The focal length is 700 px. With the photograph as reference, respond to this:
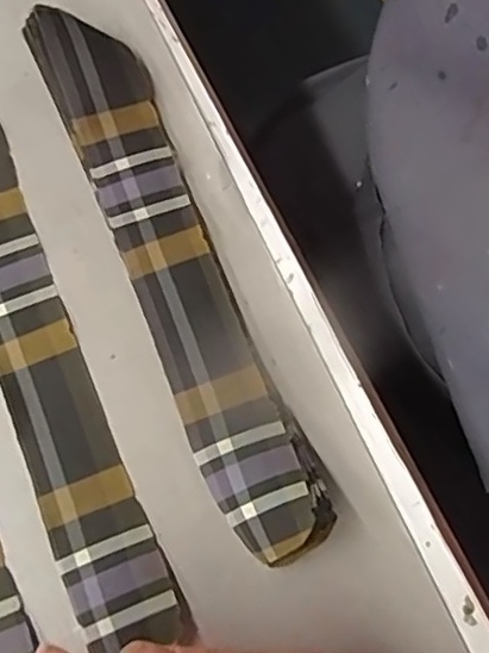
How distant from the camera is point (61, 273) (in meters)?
0.306

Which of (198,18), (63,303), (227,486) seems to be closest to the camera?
(227,486)

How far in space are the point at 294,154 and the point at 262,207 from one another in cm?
28.2

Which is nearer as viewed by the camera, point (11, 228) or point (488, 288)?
point (488, 288)

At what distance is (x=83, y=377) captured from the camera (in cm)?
29.5

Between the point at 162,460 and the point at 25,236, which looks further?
the point at 25,236

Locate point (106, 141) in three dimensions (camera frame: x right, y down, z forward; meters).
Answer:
(-0.062, -0.083, 0.318)

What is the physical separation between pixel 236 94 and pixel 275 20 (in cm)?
7.9

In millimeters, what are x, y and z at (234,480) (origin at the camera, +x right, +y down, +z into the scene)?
(-3, 58, 262)

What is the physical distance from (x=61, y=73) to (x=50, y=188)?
53 mm

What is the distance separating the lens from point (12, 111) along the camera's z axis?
1.107 ft

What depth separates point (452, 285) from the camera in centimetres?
25.1

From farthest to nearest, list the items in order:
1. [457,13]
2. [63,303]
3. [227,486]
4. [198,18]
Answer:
[198,18] → [63,303] → [227,486] → [457,13]

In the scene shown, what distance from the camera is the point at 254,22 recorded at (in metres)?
0.662

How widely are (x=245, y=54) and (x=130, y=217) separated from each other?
0.426 m

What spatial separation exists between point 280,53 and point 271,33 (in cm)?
1.9

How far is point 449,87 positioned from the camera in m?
0.240

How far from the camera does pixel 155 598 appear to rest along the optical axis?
0.257 m

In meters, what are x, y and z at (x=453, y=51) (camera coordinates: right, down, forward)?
(0.070, -0.092, 0.229)

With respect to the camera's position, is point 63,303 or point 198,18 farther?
point 198,18

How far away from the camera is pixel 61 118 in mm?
322

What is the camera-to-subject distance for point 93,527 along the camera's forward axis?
0.886ft

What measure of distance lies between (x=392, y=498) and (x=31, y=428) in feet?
0.482
